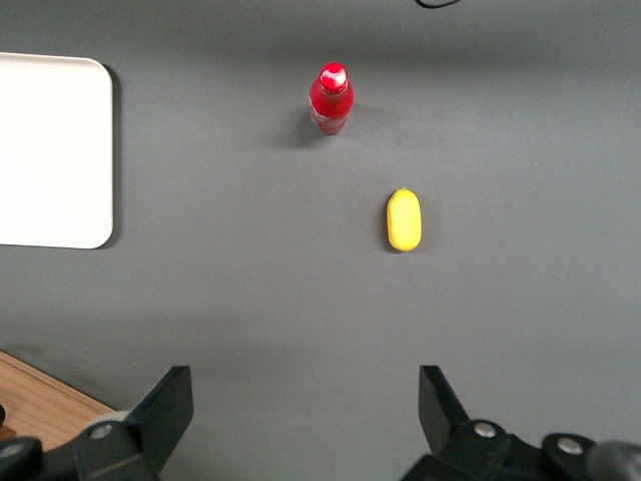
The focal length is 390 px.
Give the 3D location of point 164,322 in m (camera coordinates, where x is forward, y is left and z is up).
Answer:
(0.558, 0.233, -0.118)

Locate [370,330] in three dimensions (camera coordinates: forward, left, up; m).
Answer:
(0.569, -0.066, -0.131)

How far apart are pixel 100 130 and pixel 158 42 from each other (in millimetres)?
143

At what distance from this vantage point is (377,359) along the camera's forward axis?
0.574 metres

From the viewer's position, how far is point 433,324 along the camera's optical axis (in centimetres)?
57.0

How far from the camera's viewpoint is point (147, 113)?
0.524m

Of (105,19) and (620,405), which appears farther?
(620,405)

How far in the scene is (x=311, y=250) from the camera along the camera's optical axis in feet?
1.813

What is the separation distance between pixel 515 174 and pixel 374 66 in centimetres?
25.2

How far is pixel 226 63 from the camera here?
20.54 inches

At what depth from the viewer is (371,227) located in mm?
552

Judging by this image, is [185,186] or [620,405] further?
[620,405]

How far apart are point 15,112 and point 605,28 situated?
0.819m

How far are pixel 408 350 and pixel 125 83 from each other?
1.796 feet

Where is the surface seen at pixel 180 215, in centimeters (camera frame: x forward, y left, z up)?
(54.0, 20.2, 3.5)

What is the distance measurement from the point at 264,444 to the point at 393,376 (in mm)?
222

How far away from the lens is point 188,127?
1.733 ft

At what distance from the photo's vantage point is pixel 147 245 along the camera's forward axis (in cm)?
54.3

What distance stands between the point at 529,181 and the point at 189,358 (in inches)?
21.88

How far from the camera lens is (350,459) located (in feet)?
1.944
